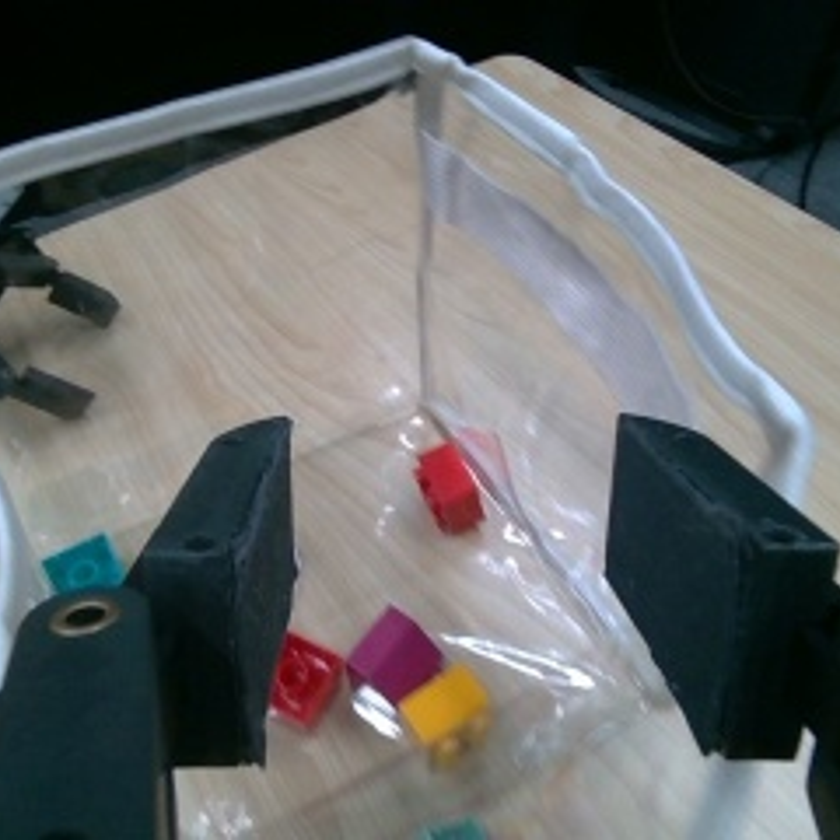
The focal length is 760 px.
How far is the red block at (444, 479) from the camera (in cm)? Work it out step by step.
True size ≈ 3.9 cm
Edge pixels: (431, 453), (467, 525)
Size in the image = √((467 - 431)² + (525 - 453)²) = 80 px
Depth = focal length · true size / size in the image = 760 · 3.9 / 80 = 37.0 cm
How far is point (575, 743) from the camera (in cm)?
31.4
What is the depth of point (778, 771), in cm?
30.3
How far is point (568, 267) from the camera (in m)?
0.270
